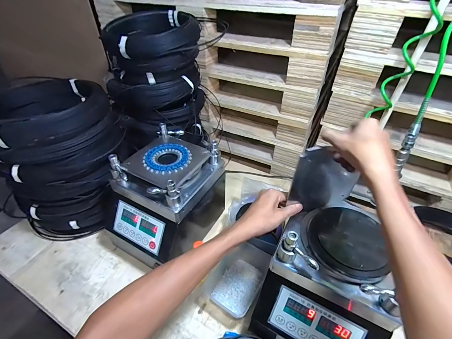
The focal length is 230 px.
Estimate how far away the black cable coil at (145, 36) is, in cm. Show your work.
Edge pixels: (103, 47), (200, 25)
True span ~ 33.2 cm
Apparent span = sqrt((200 - 103)**2 + (47 - 25)**2) = 99 px
Depth = focal length * true span / apparent span = 230 * 33.2 / 99 = 77.1 cm
